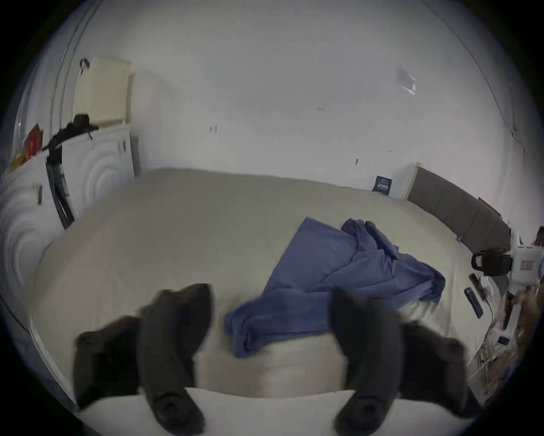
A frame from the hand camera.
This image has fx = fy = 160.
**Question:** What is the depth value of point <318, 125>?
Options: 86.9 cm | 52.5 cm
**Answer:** 86.9 cm

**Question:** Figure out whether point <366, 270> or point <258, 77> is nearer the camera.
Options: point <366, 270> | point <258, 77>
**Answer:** point <366, 270>

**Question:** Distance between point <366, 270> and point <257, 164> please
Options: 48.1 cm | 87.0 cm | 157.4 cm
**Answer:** 87.0 cm

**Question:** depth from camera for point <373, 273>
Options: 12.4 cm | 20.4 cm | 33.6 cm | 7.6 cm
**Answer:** 33.6 cm

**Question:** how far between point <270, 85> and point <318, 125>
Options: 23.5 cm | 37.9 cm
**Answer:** 37.9 cm

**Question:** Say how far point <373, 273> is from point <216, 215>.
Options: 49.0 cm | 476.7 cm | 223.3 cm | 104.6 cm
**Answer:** 49.0 cm

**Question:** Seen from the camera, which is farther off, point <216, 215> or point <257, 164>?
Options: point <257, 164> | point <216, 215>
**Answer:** point <257, 164>

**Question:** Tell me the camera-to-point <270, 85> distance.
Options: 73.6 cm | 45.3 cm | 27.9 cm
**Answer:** 73.6 cm

